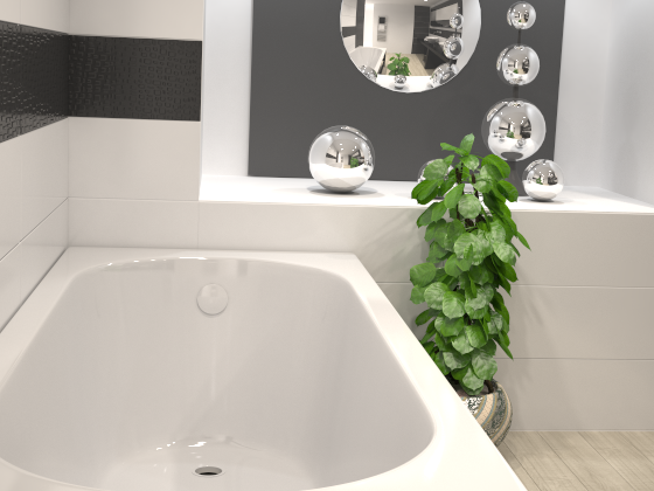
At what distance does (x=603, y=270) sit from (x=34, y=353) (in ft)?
7.33

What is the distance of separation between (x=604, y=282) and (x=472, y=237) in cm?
73

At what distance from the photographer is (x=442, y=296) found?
137 inches

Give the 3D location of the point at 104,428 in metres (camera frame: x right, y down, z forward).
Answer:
(-0.71, 0.58, 3.32)

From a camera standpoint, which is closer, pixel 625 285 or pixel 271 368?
pixel 271 368

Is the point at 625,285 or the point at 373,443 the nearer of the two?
the point at 373,443

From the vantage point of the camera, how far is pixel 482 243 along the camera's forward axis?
11.3ft

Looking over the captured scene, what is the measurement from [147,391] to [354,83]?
1.69 m

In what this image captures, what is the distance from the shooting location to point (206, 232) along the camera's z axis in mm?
3676

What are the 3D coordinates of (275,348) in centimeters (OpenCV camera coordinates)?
(-18, 35, 353)

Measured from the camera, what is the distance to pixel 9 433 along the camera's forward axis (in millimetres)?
2118

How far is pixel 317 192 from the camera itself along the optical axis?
4.03 metres

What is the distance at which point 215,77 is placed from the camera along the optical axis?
14.5ft

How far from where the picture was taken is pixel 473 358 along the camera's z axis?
3.46 meters

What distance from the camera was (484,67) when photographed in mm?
4507

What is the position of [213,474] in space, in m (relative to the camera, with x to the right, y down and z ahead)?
(-0.37, 0.75, 3.42)

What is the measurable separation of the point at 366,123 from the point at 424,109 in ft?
0.87

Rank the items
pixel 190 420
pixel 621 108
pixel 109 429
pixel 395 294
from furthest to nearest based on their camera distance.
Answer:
pixel 621 108 → pixel 395 294 → pixel 190 420 → pixel 109 429

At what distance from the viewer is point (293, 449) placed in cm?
345

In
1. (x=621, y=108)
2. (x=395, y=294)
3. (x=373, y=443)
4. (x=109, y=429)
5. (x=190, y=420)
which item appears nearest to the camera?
(x=373, y=443)

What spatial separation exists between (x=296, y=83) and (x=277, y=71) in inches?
3.7

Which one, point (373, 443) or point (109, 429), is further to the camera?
point (109, 429)

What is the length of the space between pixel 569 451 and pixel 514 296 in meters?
0.59
